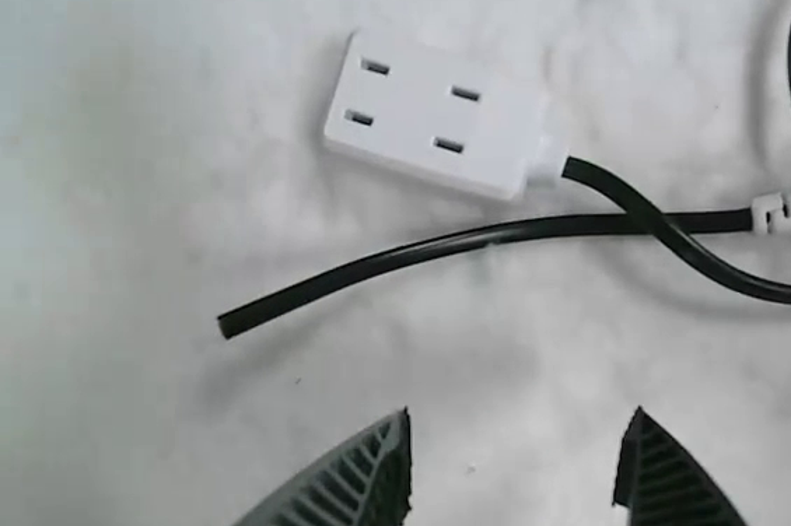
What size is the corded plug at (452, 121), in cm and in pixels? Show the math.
Real size ≈ 5.3 cm
Edge pixels: (338, 83), (565, 159)
Size in pixels = √((565 - 338)² + (159 - 83)²) = 239 px
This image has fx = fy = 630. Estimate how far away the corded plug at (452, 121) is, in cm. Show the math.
Depth = focal length × real size / size in pixels = 630 × 5.3 / 239 = 14.0 cm
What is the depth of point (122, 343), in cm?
16.8
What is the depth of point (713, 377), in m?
0.148
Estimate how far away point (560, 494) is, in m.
0.153
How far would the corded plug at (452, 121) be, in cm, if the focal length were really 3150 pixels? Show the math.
Depth = focal length × real size / size in pixels = 3150 × 5.3 / 239 = 69.9 cm
